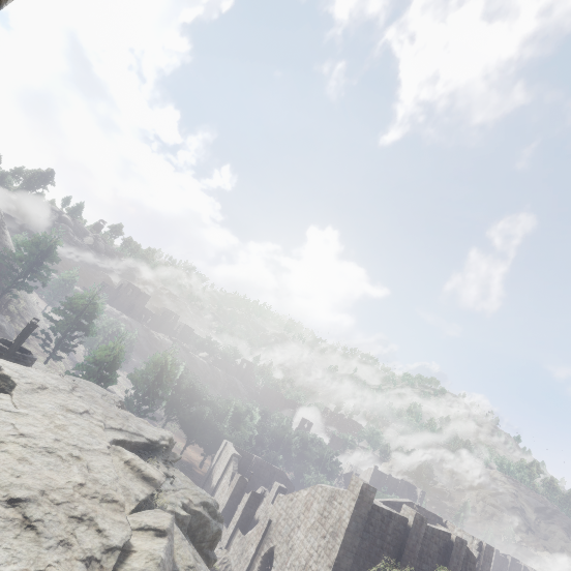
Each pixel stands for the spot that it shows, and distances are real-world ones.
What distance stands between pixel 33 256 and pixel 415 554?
52.8 m

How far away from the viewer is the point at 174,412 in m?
57.5

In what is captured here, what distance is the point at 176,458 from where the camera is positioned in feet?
48.6

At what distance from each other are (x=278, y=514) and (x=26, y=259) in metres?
43.6

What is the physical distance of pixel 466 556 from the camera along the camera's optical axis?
25145 mm

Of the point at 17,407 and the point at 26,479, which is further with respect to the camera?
the point at 17,407

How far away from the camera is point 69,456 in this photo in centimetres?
727

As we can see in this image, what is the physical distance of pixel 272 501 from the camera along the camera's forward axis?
39099mm

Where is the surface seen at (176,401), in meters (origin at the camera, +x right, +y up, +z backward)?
(-17.97, -18.99, -55.37)

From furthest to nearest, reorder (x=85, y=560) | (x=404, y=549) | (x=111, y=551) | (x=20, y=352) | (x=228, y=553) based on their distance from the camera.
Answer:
(x=228, y=553) > (x=404, y=549) > (x=20, y=352) > (x=111, y=551) > (x=85, y=560)

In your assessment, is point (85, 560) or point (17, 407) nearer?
point (85, 560)

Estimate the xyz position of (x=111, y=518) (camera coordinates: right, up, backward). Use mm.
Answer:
(-3201, -4265, -6248)

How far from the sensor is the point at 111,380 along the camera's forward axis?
2937cm

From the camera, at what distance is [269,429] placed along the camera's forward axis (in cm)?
7526

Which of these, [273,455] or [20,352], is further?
[273,455]

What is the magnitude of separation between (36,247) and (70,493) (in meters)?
49.3

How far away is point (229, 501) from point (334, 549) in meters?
19.7

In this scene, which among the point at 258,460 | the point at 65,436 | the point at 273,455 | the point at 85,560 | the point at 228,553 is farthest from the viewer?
the point at 273,455

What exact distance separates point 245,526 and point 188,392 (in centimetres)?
2675

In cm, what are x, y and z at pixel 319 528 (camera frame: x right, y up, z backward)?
(241, -1733, -2409)

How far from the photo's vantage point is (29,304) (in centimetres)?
5325

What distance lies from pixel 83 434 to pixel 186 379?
50389 millimetres

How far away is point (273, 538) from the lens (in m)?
27.7
